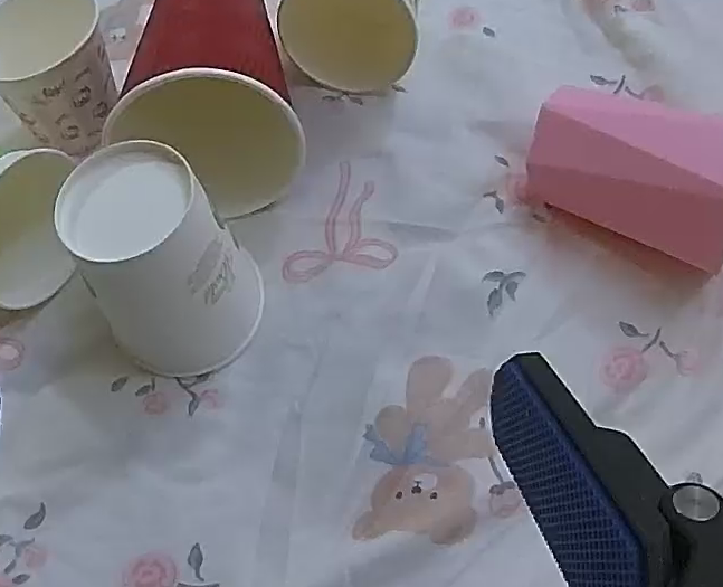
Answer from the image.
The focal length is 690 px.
In terms of distance to the camera, between the spot at (x=697, y=83) and the spot at (x=492, y=366) the larger belongs to the spot at (x=697, y=83).
As far as I can tell, the spot at (x=135, y=327) is 9.8 inches from the camera.
The distance of the spot at (x=697, y=83) from the spot at (x=644, y=210) is about 4.4 inches.
From the lens, the spot at (x=361, y=388) is about 10.7 inches away.
The camera's distance to the spot at (x=132, y=114) comes out to 10.3 inches.
